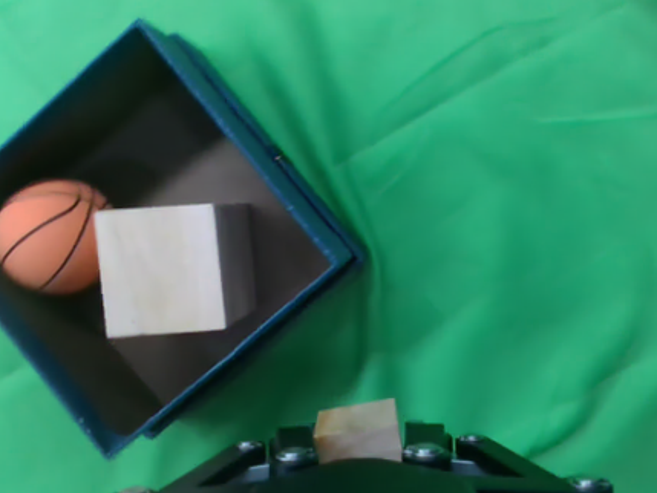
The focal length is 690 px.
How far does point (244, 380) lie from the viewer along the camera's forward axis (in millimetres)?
400

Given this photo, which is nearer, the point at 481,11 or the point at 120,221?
the point at 120,221

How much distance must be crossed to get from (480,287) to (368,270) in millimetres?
63

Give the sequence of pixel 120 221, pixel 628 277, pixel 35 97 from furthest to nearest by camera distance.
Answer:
1. pixel 35 97
2. pixel 628 277
3. pixel 120 221

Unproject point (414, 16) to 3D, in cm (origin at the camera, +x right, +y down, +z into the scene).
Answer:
(4.6, -12.5, 37.2)

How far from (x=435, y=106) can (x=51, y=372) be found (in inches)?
9.34

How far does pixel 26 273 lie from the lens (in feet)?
1.149

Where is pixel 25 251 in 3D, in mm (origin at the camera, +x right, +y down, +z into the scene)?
(-146, 3, 346)

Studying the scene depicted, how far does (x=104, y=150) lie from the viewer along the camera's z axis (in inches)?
15.68

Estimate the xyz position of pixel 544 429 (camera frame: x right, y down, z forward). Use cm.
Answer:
(11.9, 10.1, 37.7)

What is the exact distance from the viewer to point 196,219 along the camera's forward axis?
0.331 m

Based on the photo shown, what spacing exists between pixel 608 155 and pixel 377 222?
0.129 metres

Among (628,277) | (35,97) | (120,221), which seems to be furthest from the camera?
(35,97)

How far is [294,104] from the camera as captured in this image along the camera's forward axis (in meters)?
0.384

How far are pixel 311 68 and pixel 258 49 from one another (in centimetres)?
3.2

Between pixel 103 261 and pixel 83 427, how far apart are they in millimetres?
79

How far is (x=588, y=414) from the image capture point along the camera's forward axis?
1.225 feet

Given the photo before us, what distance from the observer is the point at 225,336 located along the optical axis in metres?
0.398

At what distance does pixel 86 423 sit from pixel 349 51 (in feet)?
0.761

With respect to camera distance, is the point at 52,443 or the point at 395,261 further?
the point at 52,443

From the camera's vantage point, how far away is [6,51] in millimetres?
407

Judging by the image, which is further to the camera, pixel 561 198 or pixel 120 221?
pixel 561 198

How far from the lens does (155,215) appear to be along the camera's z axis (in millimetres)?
333
